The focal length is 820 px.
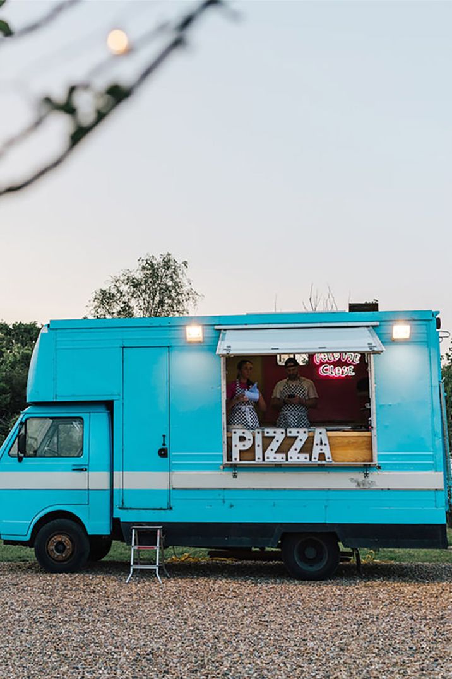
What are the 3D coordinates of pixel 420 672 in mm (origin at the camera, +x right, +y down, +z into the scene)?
(1356, 2319, 5742)

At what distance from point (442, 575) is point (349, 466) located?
1.98 metres

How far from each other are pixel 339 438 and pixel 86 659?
4.77 m

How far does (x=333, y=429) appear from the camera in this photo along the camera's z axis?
10.4 meters

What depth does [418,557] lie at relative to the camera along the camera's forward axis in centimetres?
1290

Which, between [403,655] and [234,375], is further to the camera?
[234,375]

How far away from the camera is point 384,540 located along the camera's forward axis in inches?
381

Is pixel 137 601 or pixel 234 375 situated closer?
pixel 137 601

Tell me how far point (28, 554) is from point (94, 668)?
8065mm

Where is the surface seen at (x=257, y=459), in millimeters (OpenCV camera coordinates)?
(389, 1458, 10047)

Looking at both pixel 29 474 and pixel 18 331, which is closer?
pixel 29 474

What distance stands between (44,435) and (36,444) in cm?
16

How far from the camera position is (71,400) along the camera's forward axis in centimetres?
1039

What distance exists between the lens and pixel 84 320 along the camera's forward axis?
10.4 meters

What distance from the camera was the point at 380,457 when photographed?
32.2 ft

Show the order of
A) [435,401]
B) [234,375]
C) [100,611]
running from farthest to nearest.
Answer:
[234,375] > [435,401] > [100,611]

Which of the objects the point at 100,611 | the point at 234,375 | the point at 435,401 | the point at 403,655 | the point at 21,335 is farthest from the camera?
the point at 21,335

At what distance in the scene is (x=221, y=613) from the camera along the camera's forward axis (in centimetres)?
779

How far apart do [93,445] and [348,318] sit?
3.57 meters

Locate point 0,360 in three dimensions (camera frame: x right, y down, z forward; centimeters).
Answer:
(-1118, 105, 4094)

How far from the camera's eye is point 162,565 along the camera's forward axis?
32.9ft

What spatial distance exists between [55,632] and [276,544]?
355cm

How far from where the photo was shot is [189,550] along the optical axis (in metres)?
13.8
